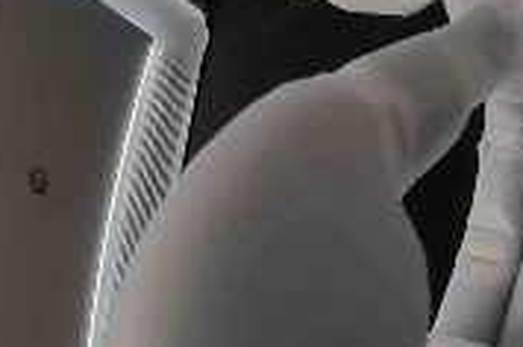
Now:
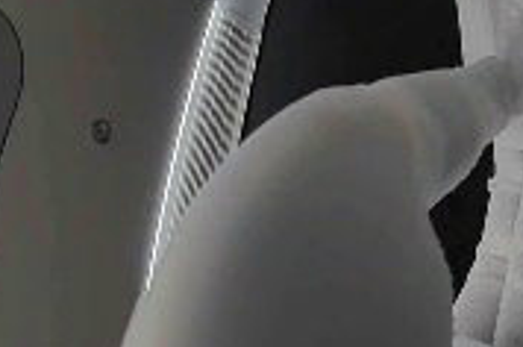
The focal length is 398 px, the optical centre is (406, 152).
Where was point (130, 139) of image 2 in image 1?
[68, 189]
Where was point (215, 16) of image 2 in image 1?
[151, 63]
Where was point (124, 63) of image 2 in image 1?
[61, 110]
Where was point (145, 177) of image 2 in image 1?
[83, 228]
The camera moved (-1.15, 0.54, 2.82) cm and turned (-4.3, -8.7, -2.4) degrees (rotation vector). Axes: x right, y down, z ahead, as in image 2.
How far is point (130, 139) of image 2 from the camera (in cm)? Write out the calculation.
Match in image 1: (68, 189)
Lens distortion: too large to triangulate
Depth by eye ~ 100.3 cm
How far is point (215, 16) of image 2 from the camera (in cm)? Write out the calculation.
Match in image 1: (151, 63)
Lens distortion: too large to triangulate
Depth by eye ~ 129.6 cm
